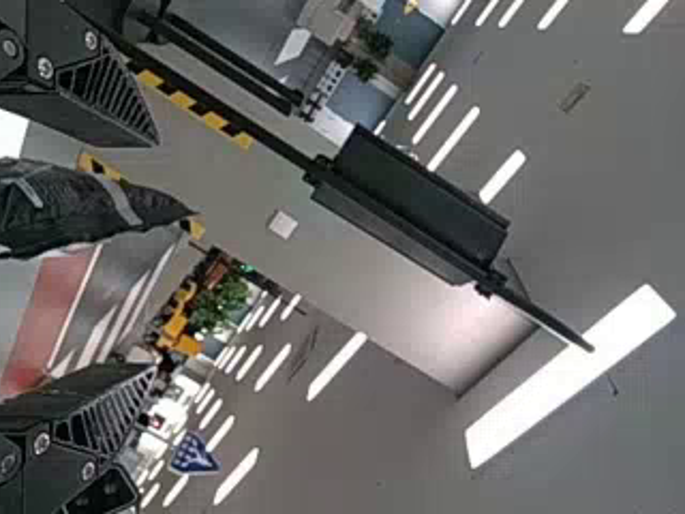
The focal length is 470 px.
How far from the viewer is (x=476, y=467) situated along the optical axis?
8.024 ft

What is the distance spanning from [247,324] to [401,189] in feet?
29.56

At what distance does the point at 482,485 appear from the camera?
2343 millimetres

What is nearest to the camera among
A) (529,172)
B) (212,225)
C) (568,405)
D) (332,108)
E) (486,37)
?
(568,405)

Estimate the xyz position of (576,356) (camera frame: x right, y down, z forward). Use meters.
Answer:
(1.111, 0.474, 2.259)

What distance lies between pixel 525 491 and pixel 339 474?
6.492 ft

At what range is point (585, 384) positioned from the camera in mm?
2118

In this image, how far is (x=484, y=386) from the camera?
108.78 inches

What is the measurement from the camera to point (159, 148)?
2389 mm

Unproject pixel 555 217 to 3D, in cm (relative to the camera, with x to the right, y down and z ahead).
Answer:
(140.8, -26.4, 314.3)

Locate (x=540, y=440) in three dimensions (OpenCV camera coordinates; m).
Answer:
(0.910, 0.847, 2.184)

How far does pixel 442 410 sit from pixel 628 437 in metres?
1.32

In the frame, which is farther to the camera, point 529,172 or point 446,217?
point 529,172

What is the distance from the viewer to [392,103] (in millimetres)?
11914

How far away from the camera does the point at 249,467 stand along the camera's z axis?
19.420 feet

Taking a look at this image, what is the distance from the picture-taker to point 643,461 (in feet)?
5.63

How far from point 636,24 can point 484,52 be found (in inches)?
162.87

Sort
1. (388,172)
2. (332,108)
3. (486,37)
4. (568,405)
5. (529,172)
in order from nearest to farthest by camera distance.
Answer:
(388,172)
(568,405)
(529,172)
(486,37)
(332,108)

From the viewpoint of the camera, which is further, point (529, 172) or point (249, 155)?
point (529, 172)

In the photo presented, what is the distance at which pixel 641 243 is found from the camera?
235.6 cm

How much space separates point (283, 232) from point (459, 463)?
1.59 meters

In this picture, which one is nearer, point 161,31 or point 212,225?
point 161,31

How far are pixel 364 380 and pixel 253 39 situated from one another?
3.40 meters
